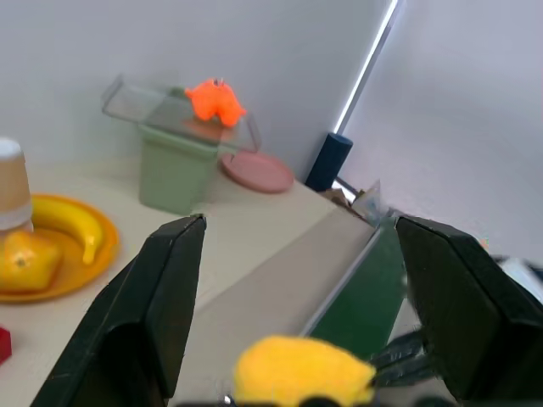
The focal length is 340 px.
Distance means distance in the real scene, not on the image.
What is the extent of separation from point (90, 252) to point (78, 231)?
3.6 centimetres

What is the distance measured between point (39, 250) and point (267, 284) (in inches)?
12.24

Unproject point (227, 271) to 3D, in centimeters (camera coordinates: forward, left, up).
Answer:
(52.5, 6.7, -10.4)

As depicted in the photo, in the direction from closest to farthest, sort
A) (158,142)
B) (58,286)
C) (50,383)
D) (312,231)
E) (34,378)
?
(50,383)
(34,378)
(58,286)
(158,142)
(312,231)

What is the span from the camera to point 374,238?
2.153 ft

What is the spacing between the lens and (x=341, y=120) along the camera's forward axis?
54.28 inches

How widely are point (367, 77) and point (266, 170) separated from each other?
0.677m

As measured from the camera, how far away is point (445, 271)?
7.6 centimetres

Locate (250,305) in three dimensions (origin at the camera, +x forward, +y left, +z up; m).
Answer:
(0.483, 0.029, -0.144)

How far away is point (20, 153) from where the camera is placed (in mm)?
349

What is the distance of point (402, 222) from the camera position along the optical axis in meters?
0.101

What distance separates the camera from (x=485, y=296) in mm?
64

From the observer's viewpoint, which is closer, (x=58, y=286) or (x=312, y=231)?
(x=58, y=286)

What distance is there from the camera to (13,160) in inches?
13.34

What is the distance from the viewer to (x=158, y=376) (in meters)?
0.066

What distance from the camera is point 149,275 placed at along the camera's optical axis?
6.6 cm

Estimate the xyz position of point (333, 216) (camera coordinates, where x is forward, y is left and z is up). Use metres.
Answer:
(0.827, -0.154, -0.027)

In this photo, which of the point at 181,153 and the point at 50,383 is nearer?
the point at 50,383

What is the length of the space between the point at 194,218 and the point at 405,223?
0.201 ft

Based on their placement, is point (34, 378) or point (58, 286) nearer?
point (34, 378)

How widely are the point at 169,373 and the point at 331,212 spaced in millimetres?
796

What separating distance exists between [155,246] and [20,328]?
0.373 meters

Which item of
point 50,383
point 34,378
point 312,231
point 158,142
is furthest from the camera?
point 312,231
